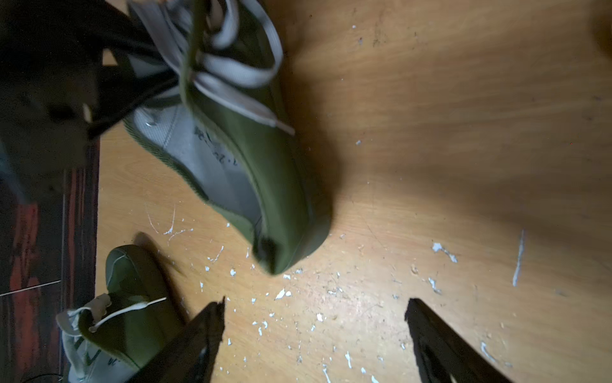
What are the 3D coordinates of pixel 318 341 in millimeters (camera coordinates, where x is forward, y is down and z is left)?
(191, 126, -9)

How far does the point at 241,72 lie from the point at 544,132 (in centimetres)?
17.5

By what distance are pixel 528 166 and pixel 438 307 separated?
0.097m

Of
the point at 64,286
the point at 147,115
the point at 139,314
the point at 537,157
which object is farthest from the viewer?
the point at 64,286

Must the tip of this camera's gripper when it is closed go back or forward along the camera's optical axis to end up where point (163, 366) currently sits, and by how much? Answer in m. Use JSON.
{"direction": "back", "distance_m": 0.025}

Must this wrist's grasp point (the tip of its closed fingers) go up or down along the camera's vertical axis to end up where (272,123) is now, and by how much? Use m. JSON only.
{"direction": "up", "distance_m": 0.091}

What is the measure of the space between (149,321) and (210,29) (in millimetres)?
320

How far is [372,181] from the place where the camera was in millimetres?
167

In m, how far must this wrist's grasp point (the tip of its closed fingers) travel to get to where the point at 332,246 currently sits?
0.092

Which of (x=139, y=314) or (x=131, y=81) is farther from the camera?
(x=139, y=314)

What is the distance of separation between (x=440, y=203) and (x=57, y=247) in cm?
80.4

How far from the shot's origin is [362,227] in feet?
0.562

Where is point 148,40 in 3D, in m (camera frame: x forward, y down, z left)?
(0.123, -0.080, 0.092)

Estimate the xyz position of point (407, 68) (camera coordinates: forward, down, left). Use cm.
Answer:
(15.4, -8.1, -7.2)

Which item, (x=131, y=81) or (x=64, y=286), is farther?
(x=64, y=286)

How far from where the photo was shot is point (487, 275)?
0.429ft

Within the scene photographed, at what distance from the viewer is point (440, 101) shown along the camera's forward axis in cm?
14.4

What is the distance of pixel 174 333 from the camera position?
0.281 metres

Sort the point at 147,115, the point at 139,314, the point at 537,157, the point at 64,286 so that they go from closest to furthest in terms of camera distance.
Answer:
1. the point at 537,157
2. the point at 147,115
3. the point at 139,314
4. the point at 64,286

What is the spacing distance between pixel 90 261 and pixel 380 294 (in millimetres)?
751

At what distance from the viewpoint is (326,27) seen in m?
0.188

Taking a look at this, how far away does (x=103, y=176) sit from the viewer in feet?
1.551

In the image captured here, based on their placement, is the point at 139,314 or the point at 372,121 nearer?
the point at 372,121

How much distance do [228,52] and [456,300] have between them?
8.12 inches

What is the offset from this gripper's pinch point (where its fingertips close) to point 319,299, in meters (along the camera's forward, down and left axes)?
(0.096, 0.040, -0.009)

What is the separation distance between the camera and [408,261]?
15.4 centimetres

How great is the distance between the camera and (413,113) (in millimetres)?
152
